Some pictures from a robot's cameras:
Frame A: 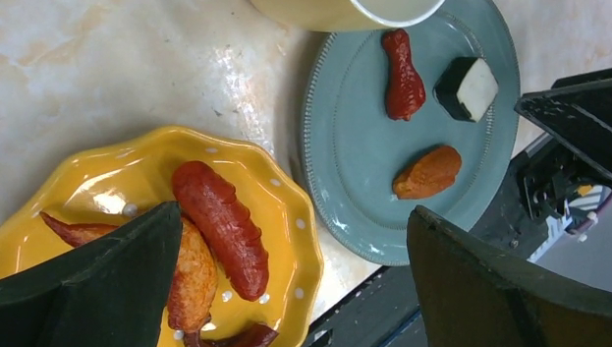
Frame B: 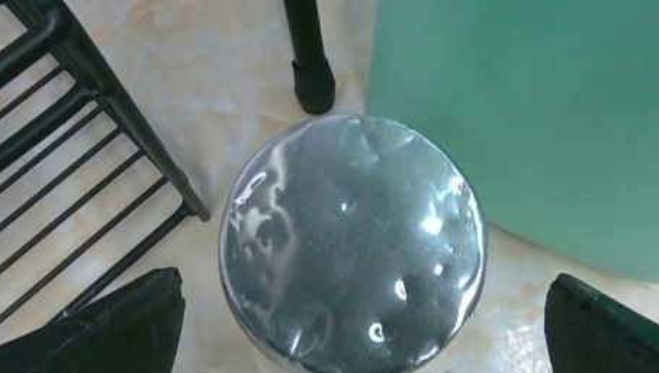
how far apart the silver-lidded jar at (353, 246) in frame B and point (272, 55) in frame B 19.5cm.
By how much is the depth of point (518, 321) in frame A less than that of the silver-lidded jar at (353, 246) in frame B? 4.9cm.
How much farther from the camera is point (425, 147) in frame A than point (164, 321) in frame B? 20.6cm.
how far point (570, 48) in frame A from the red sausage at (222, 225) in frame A 40.7cm.
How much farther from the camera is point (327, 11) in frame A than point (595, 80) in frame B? 5.2cm.
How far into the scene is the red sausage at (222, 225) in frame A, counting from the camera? 23.1cm.
